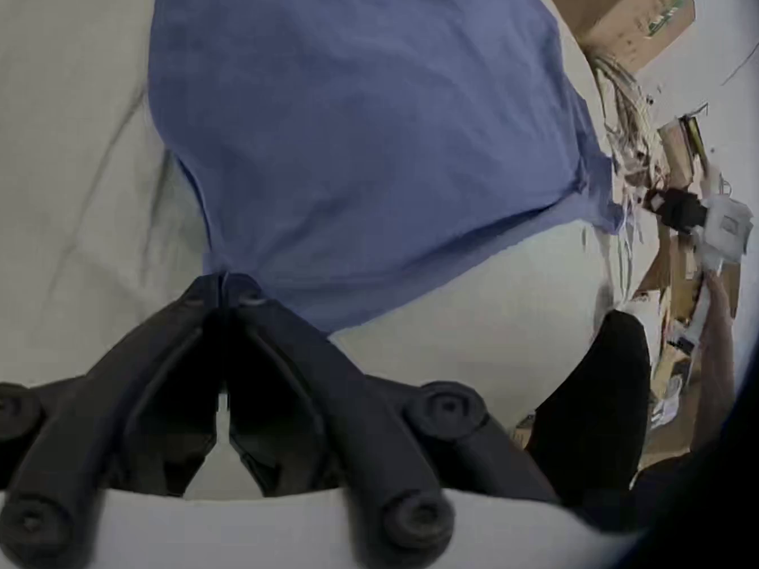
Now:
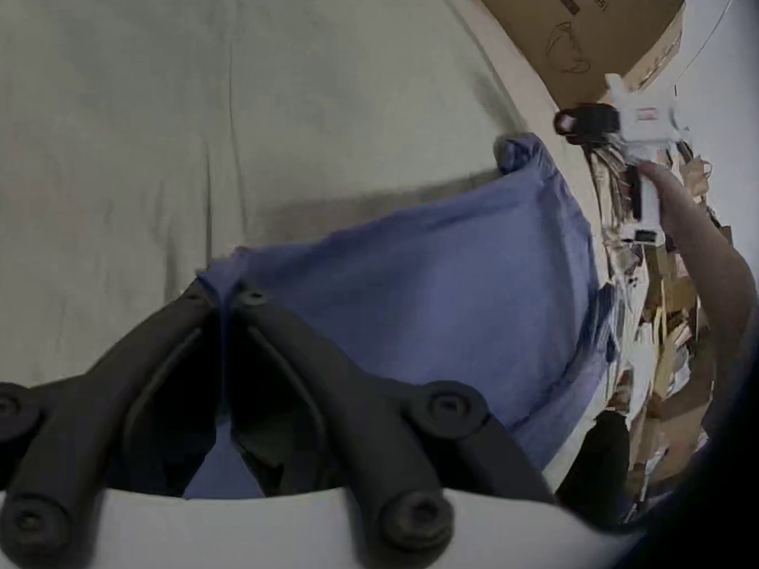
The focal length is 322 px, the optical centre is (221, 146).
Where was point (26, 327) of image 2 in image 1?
out of view
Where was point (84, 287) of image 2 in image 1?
out of view
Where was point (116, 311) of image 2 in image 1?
out of view
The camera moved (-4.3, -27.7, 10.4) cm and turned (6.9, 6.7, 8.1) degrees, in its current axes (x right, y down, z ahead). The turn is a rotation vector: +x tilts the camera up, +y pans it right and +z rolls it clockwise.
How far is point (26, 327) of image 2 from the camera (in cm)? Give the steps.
Same point in image 1: out of view, so can't triangulate
Depth ≈ 15.0 cm
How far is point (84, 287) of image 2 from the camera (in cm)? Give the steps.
Same point in image 1: out of view, so can't triangulate
Depth ≈ 17.2 cm
